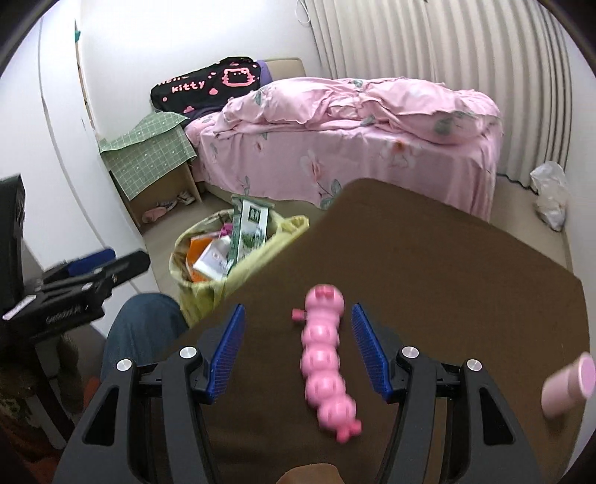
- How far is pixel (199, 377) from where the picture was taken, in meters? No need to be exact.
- 0.06 m
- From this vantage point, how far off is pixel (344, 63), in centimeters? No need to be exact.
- 192 cm
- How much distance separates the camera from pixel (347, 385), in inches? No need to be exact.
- 7 in
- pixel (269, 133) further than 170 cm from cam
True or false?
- false
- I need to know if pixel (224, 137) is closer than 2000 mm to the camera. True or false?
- true
